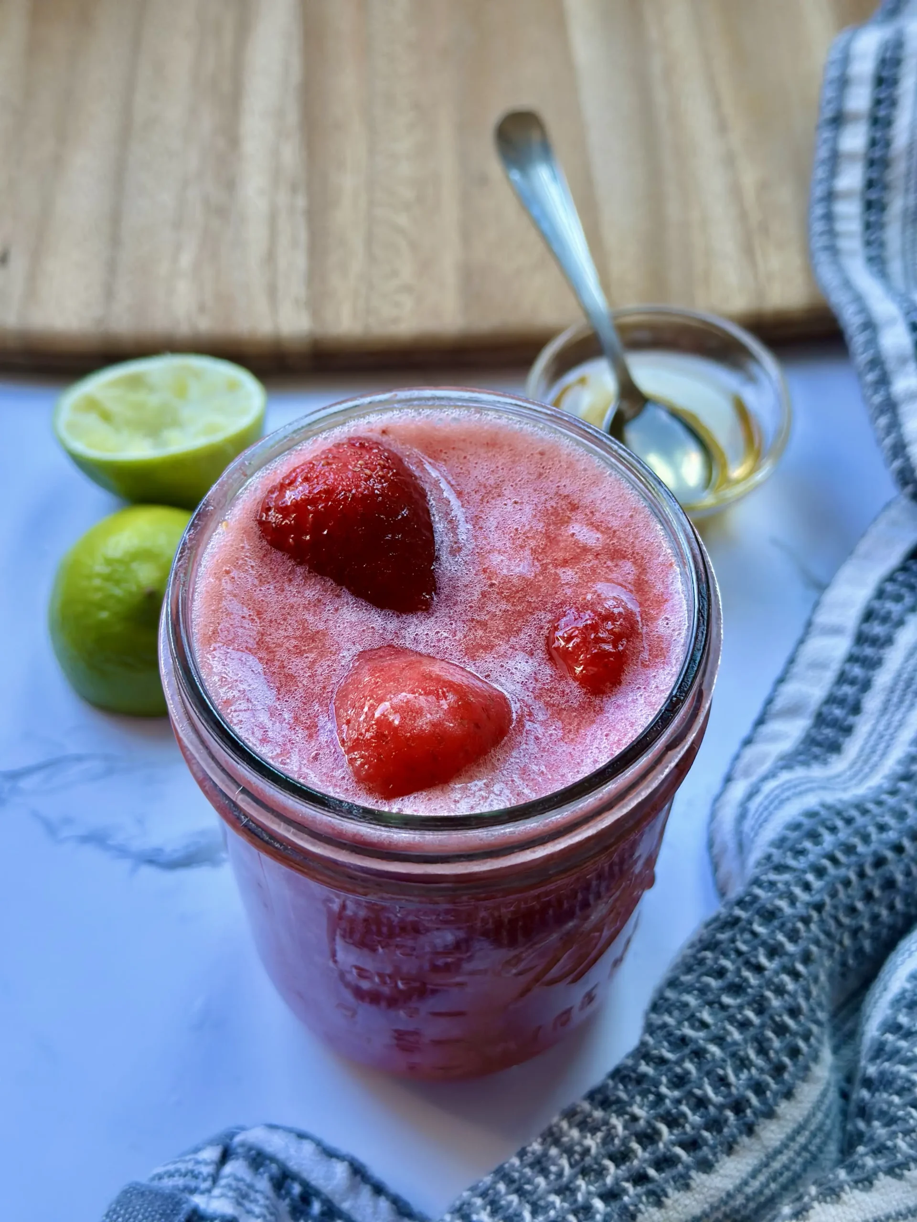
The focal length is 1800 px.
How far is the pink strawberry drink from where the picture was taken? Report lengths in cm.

Around 31.5cm

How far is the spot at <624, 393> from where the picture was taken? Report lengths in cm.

Around 46.0cm

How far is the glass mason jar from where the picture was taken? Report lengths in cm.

Around 31.3cm

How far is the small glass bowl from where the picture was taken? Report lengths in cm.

Around 47.7cm

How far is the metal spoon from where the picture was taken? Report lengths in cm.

Around 47.3cm

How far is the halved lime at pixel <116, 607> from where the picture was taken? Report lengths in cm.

Around 40.2cm

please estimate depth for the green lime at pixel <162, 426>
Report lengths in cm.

Around 45.0cm

